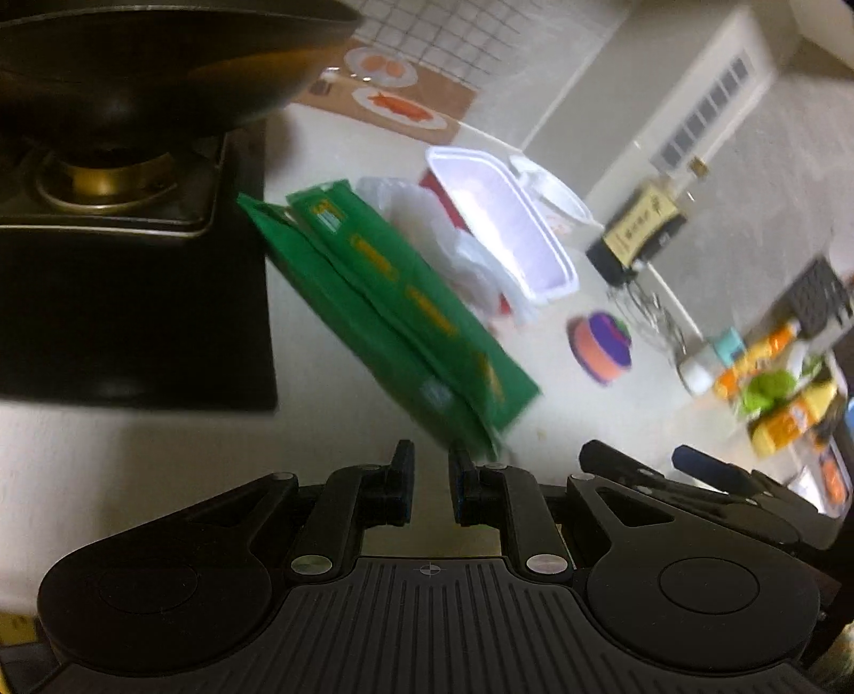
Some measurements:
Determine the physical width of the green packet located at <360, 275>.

7.6 cm

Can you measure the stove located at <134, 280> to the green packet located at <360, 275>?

15.4 cm

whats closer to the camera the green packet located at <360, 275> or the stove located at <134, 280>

The stove

